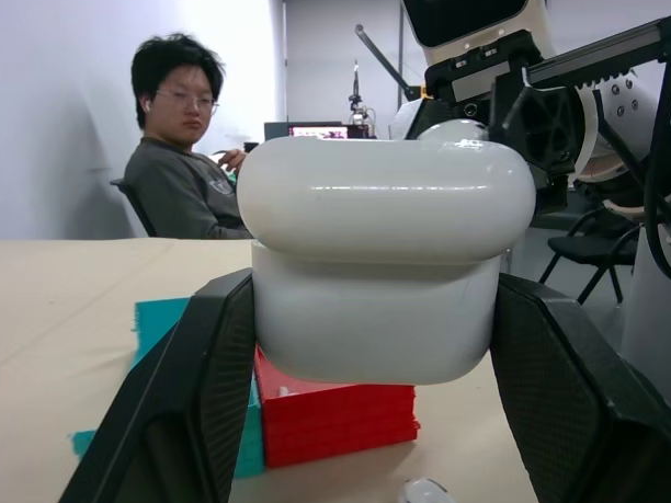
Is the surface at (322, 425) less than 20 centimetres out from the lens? Nope
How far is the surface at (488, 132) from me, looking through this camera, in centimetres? Its depth is about 13.1 centimetres.
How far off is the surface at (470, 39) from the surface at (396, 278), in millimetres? About 122 millimetres, straight-line.
